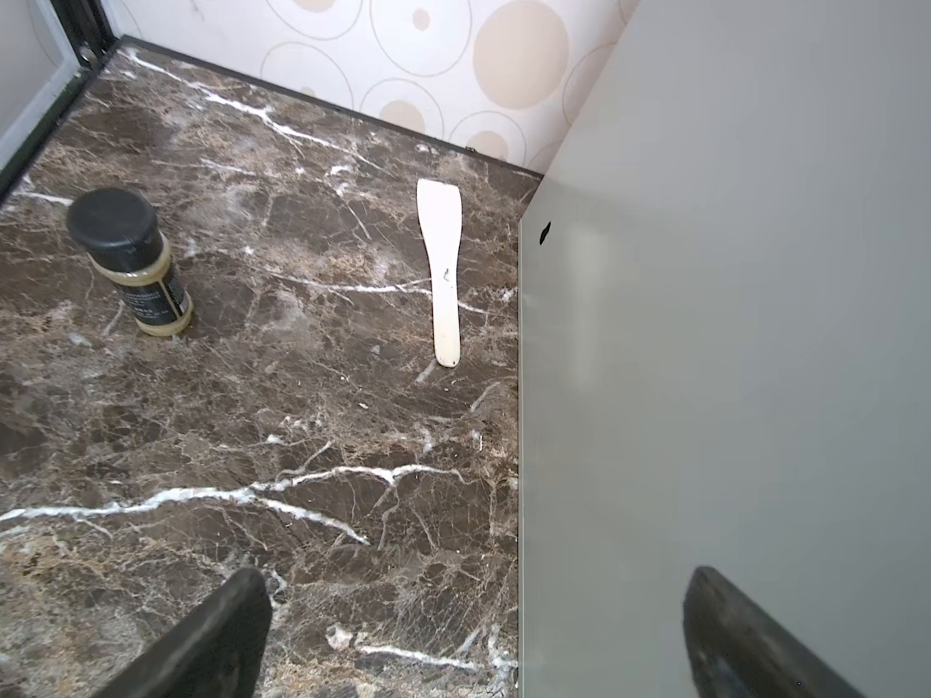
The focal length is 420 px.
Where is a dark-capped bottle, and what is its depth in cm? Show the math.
Pixel: (129, 261)
Endpoints: (89, 191), (189, 324)
Apparent span = sqrt((189 - 89)**2 + (324 - 191)**2) = 166 px
True span ~ 10.3 cm
Depth = focal length * true span / apparent span = 420 * 10.3 / 166 = 26.1 cm
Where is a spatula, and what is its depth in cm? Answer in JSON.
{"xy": [442, 273], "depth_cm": 42.3}
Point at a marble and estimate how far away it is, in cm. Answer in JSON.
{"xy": [205, 435], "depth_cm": 30.0}
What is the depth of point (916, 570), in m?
0.108
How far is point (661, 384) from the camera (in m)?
0.212
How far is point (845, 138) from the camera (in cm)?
14.3
